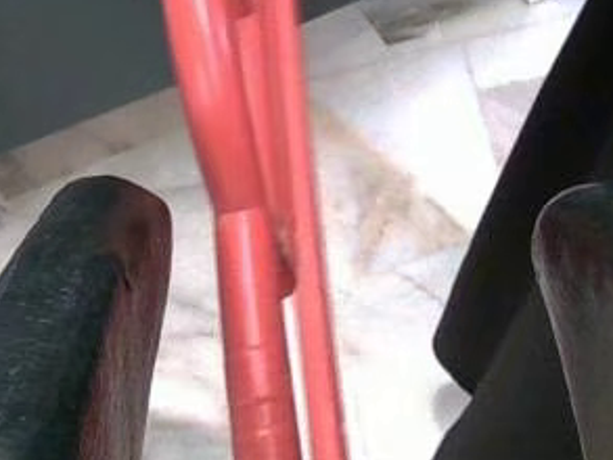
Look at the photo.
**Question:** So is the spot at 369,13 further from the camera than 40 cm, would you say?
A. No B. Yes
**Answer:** B. Yes

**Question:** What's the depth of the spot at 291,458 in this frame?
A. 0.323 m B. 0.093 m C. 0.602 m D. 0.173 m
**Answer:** B. 0.093 m

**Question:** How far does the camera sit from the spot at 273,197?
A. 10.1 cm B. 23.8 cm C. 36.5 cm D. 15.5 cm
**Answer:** A. 10.1 cm

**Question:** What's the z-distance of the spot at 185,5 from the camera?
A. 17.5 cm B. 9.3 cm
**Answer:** B. 9.3 cm

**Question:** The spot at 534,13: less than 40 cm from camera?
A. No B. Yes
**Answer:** A. No

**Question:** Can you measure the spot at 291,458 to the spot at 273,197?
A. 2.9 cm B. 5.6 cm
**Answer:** A. 2.9 cm

